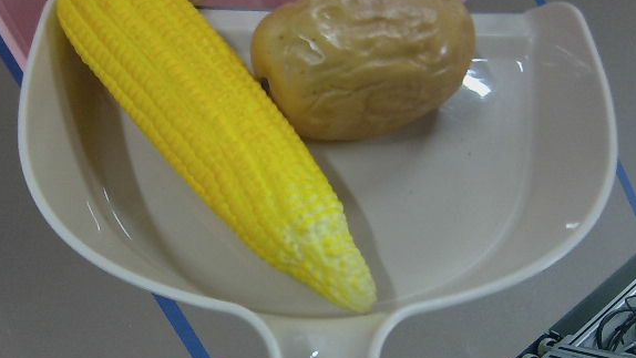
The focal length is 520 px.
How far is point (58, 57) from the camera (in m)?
0.193
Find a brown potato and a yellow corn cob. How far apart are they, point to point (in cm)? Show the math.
Brown potato: at (368, 55), depth ≈ 17.7 cm
Yellow corn cob: at (205, 131), depth ≈ 17.2 cm
Gap in the image plane ≈ 6.1 cm
Depth gap = 17.7 − 17.2 = 0.5 cm
Straight-line distance = √(gap in the image plane² + depth gap²) = √(6.1² + 0.5²) = 6.1 cm
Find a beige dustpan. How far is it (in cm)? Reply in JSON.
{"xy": [483, 243], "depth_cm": 20.1}
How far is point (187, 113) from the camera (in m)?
0.175
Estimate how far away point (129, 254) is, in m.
0.181
